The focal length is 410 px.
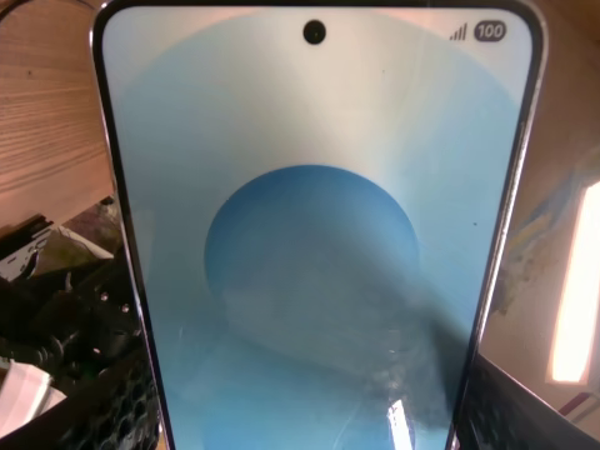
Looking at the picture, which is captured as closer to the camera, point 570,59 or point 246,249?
point 246,249

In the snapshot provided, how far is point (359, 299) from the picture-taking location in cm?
7.8

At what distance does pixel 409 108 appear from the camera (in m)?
0.06

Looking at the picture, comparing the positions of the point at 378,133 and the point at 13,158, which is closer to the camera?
the point at 378,133

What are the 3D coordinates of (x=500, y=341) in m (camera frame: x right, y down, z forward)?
(1.270, 0.739, 2.515)

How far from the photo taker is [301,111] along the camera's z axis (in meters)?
0.07

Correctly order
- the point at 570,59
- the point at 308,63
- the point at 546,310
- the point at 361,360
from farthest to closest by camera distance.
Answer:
the point at 546,310 > the point at 570,59 > the point at 361,360 > the point at 308,63

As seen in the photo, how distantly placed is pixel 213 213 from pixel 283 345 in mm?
31

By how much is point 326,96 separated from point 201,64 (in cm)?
2.0

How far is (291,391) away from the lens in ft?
0.29

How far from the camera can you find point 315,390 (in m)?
0.09

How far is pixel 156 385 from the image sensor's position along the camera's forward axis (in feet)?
0.29

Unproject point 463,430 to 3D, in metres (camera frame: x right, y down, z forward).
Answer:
(0.035, 0.044, 0.085)

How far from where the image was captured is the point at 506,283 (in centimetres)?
265.3

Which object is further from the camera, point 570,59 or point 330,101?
point 570,59

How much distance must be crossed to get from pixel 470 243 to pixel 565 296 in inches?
91.74

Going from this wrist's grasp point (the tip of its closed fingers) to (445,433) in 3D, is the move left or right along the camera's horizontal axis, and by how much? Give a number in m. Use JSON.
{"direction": "right", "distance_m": 0.031}

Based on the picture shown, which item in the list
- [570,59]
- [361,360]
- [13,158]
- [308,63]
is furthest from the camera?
[570,59]

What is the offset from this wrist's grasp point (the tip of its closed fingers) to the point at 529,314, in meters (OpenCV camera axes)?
(1.393, 0.508, 2.314)

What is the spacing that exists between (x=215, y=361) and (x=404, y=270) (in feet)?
0.14

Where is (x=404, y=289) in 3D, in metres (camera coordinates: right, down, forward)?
(0.020, 0.012, 0.076)

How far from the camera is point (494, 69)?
6.0 cm

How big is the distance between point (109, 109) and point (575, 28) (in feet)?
3.15

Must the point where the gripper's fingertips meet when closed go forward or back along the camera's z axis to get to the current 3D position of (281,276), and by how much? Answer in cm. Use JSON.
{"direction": "back", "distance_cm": 1.8}

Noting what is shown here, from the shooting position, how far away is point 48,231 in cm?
61.1

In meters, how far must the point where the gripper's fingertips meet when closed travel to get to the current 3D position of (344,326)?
0.02
